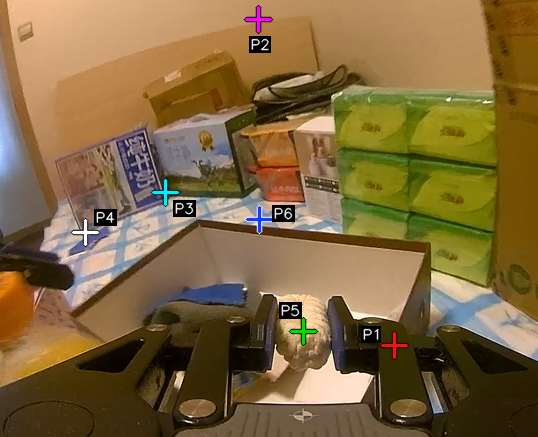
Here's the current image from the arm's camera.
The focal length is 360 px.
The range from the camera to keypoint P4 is ninety-four centimetres.
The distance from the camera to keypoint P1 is nine centimetres.
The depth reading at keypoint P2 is one hundred sixty-five centimetres.
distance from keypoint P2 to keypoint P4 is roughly one hundred thirty-five centimetres
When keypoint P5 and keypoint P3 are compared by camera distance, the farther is keypoint P3.
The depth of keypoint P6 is seventy-seven centimetres.
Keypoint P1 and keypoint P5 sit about five centimetres from each other.
